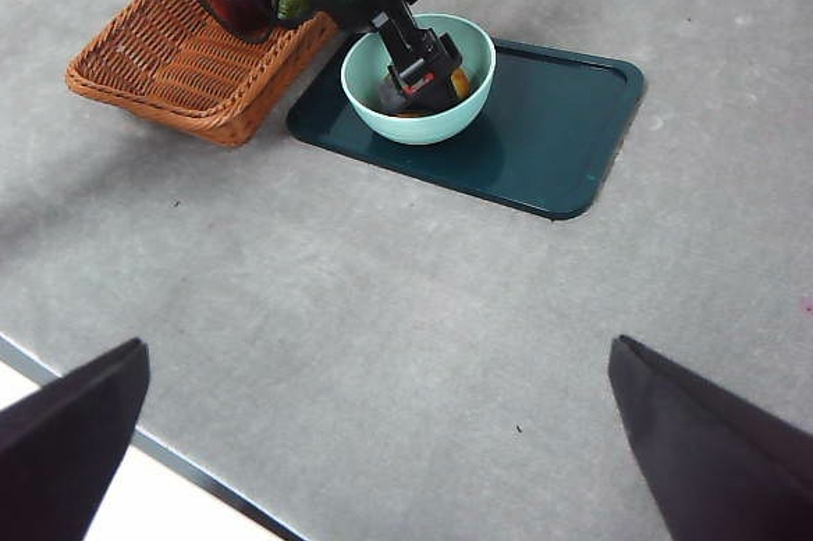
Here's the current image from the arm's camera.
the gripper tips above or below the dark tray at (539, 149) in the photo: Below
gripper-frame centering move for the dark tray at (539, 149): Right 12.2 cm, then down 6.0 cm
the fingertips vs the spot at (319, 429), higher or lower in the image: Higher
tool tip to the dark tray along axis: 35.7 cm
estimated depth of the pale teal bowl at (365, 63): 50.6 cm
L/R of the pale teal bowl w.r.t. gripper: Left
